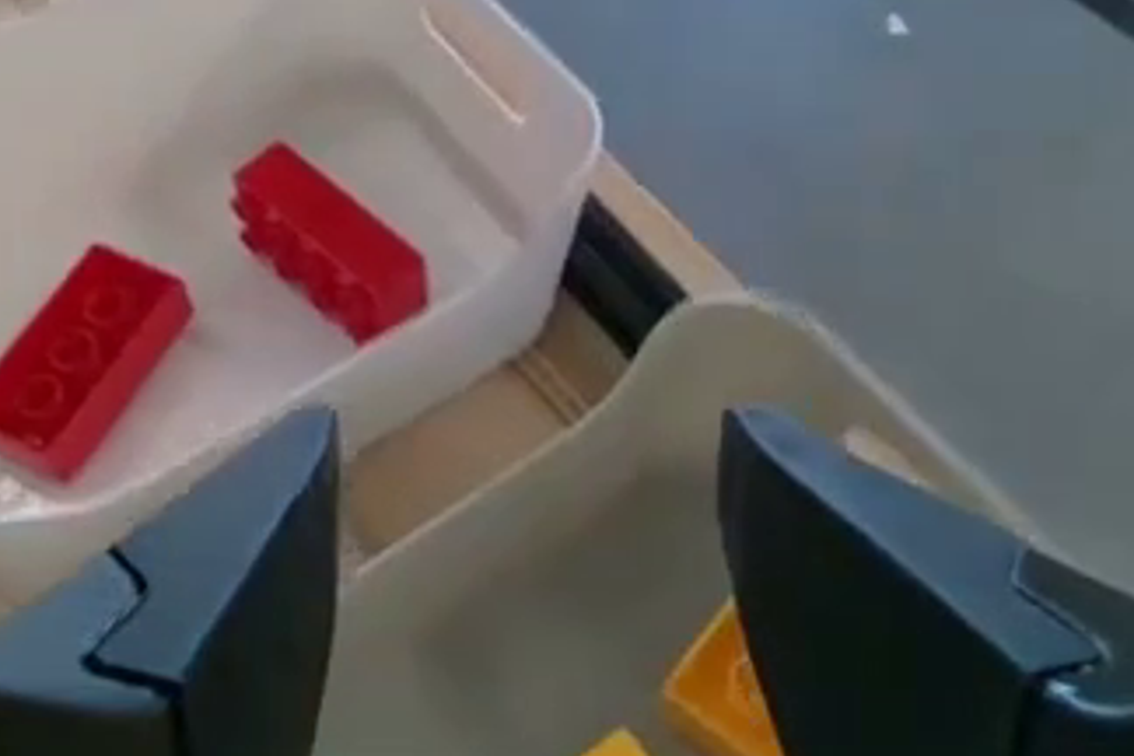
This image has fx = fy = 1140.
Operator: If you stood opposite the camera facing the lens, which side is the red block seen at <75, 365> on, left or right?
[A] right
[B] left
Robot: A
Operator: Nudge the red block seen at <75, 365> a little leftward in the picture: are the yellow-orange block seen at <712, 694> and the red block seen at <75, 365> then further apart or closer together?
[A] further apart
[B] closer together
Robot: A
